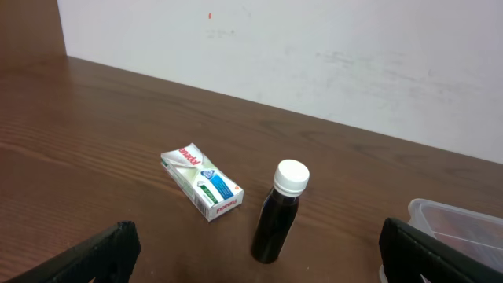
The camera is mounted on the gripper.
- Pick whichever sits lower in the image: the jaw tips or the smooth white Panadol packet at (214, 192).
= the jaw tips
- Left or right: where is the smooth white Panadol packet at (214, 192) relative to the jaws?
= left
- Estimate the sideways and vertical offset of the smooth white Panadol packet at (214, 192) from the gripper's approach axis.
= left: 45mm / down: 110mm
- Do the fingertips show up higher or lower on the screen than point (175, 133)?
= lower
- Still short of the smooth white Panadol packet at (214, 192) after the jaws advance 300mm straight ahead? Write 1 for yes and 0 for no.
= 0
